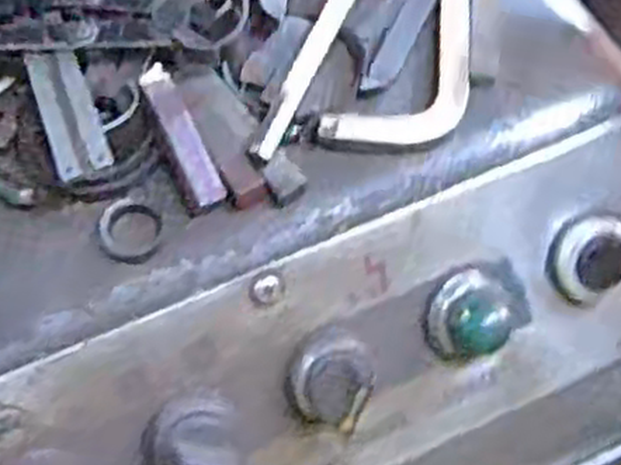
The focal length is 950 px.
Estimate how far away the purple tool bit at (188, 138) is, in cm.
31.0
